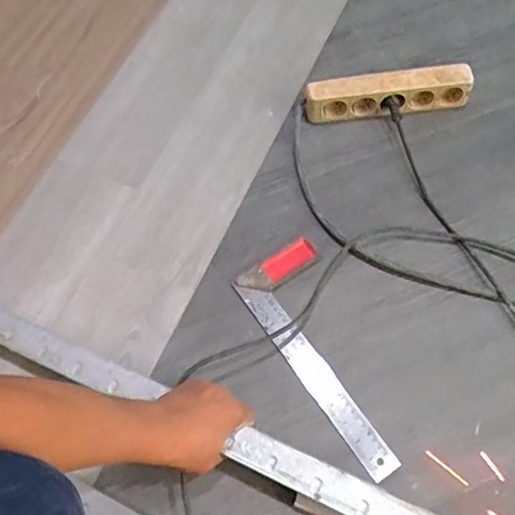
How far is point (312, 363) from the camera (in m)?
0.70
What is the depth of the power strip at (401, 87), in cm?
84.1
